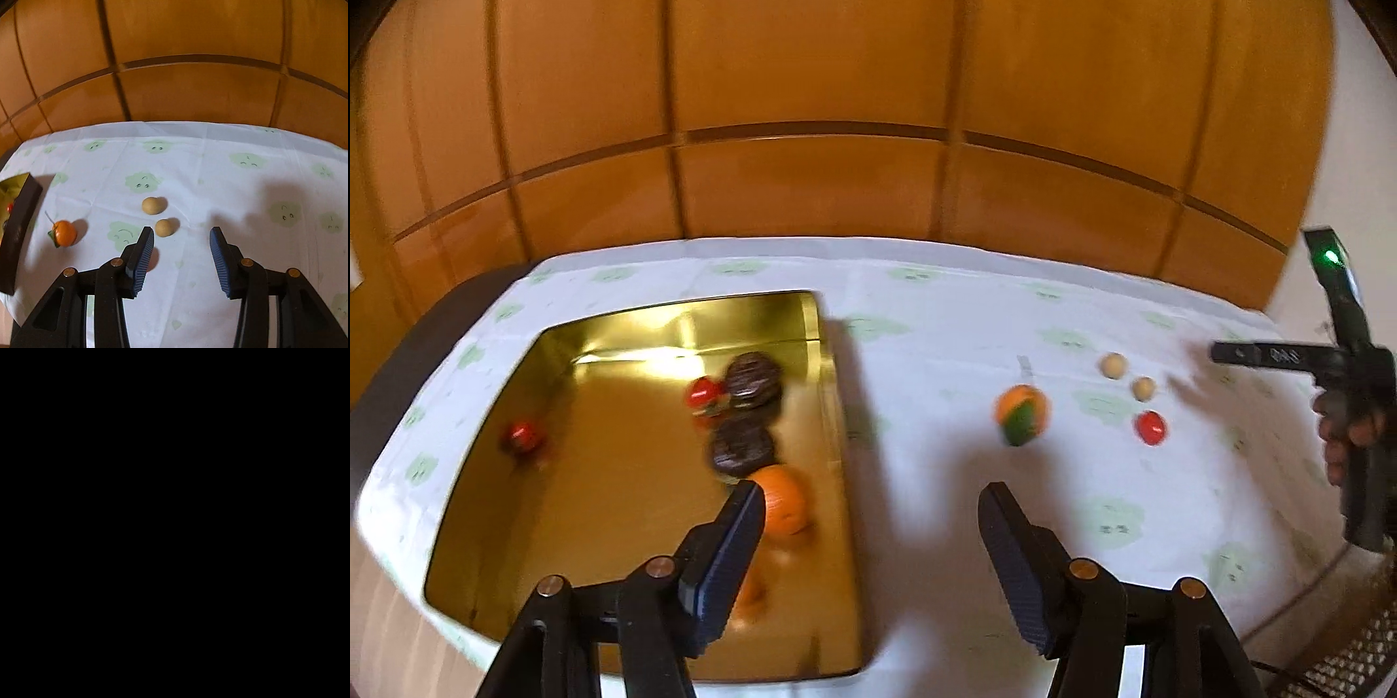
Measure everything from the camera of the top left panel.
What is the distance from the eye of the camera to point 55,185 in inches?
11.64

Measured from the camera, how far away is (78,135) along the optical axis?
426mm

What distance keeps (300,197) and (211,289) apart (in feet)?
0.675

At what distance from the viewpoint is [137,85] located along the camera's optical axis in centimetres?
35.4

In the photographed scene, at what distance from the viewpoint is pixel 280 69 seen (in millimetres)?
240

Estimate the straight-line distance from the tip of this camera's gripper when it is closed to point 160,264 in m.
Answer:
0.091

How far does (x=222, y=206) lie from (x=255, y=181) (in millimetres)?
77

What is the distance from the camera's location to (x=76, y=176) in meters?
0.306

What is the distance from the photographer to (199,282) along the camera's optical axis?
163 millimetres

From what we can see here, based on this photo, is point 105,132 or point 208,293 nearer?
point 208,293

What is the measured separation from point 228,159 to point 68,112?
20.25 inches

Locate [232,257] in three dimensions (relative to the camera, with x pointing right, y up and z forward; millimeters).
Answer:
(32, -45, 77)

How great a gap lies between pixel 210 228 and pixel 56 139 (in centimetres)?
54.1

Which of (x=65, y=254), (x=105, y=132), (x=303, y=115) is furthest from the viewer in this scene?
(x=105, y=132)

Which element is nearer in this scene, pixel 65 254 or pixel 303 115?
pixel 65 254

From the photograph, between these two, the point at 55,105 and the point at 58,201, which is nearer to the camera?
the point at 58,201

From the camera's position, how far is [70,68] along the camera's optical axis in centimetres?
32.3

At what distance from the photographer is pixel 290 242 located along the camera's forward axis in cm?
17.3

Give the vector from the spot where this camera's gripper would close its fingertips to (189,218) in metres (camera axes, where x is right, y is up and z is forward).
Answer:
(0.015, -0.016, 0.097)

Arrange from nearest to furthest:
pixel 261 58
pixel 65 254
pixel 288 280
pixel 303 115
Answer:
pixel 288 280, pixel 65 254, pixel 261 58, pixel 303 115

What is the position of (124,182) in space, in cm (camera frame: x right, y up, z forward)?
(-8.7, -1.4, 28.1)

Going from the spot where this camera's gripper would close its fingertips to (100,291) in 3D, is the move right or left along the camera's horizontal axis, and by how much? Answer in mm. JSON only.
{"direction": "left", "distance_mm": 39}

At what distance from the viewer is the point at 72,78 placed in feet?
1.145

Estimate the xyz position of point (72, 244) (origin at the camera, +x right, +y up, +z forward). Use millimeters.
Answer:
(-162, -106, 207)

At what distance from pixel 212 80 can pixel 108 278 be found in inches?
14.66

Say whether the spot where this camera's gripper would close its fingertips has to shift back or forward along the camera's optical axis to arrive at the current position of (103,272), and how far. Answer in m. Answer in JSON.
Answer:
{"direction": "back", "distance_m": 0.062}

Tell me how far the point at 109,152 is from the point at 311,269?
0.429 meters
